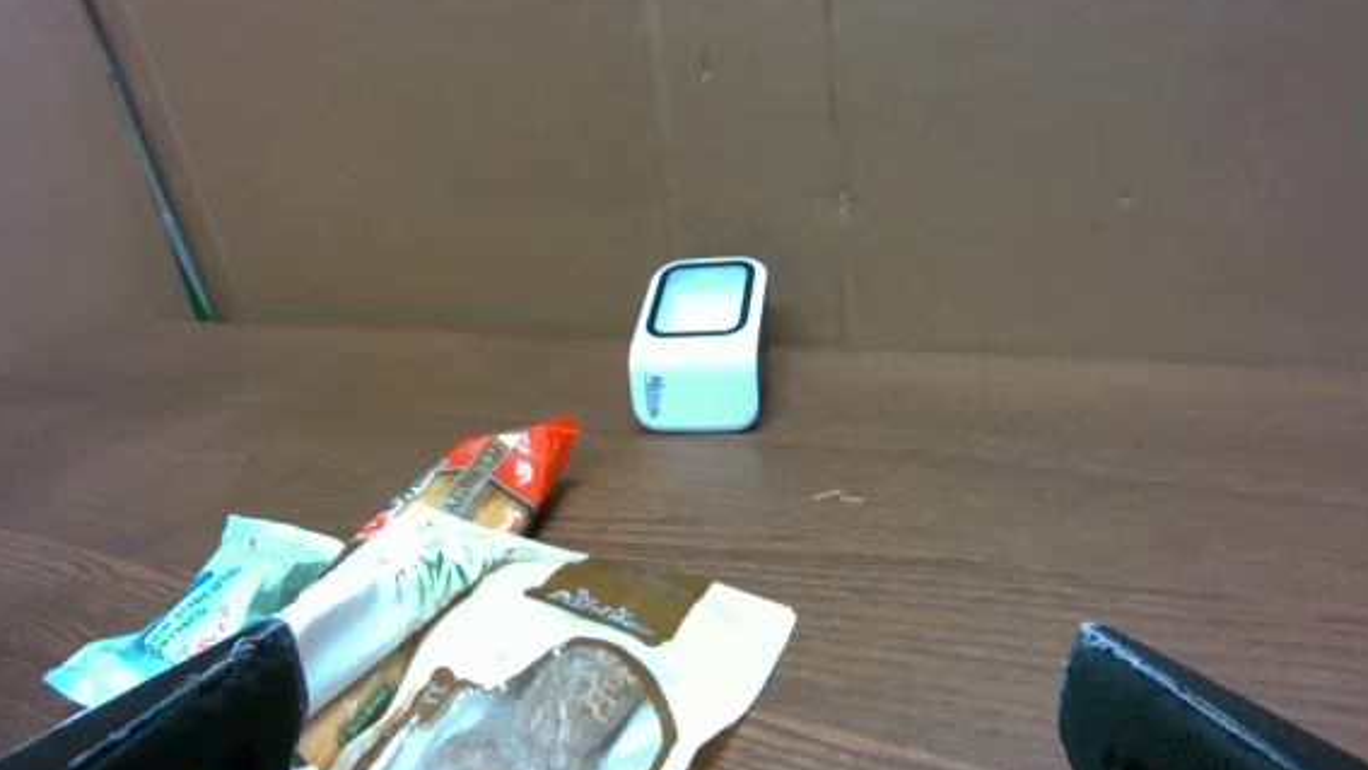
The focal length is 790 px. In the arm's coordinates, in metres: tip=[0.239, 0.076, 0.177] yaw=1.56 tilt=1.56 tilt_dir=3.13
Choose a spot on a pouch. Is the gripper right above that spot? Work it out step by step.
Pouch: pixel (556, 686)
Spot straight below the gripper: below the picture
Offset right in the picture: about -0.070 m
Offset up in the picture: about 0.158 m
Picture right, in the arm's axes = (cos(yaw), sin(yaw)) = (cos(1.56), sin(1.56)) = (0.011, 1.000)
Picture up, in the arm's axes = (-sin(yaw), cos(yaw)) = (-1.000, 0.011)
Move = offset right * picture right + offset up * picture up = -0.070 * (0.011, 1.000) + 0.158 * (-1.000, 0.011) = (-0.159, -0.068) m
New position = tip + move = (0.239, 0.076) + (-0.159, -0.068) = (0.080, 0.008) m
Distance to move = sqrt((-0.159)^2 + (-0.068)^2) = 0.173 m
Lined up (within 0.02 m)? 0.173 >= 0.02, so no
